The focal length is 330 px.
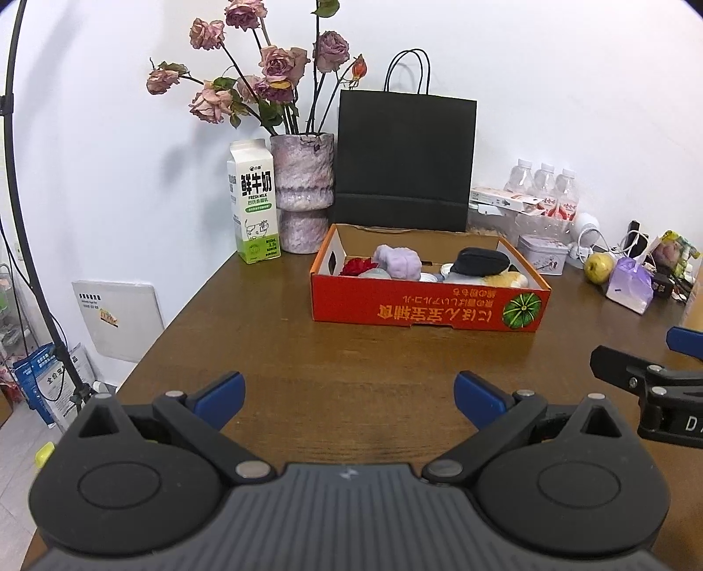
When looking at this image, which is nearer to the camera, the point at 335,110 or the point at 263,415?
the point at 263,415

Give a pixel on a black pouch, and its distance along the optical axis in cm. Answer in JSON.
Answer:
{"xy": [481, 259], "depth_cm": 41.8}

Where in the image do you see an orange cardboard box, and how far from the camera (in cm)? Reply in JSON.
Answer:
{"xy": [429, 302], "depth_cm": 41.3}

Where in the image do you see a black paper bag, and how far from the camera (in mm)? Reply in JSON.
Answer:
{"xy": [404, 162], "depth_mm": 564}

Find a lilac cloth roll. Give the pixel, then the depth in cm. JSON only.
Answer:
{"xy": [398, 259], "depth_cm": 47.8}

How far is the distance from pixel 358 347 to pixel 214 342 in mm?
186

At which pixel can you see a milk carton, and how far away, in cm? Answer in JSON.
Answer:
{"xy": [254, 206], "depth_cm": 57.2}

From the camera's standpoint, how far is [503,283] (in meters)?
0.414

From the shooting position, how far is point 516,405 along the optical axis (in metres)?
0.087

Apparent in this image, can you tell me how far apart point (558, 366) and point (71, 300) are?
1.452 meters

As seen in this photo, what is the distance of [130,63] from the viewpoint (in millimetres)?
551

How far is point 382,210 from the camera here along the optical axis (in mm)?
607

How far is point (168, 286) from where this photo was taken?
0.858 metres

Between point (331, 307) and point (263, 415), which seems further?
point (331, 307)

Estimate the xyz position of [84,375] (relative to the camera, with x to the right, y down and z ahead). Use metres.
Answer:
(-1.123, 0.348, 1.012)

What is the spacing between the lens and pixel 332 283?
41.1 centimetres

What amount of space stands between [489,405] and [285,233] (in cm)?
60.0

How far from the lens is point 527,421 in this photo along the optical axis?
7.6 cm

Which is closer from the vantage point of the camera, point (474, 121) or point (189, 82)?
point (474, 121)

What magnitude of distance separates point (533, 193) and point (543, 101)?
0.743ft

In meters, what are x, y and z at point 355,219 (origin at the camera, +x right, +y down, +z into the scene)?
(0.008, -0.140, 0.618)

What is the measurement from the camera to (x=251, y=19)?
1.130 feet
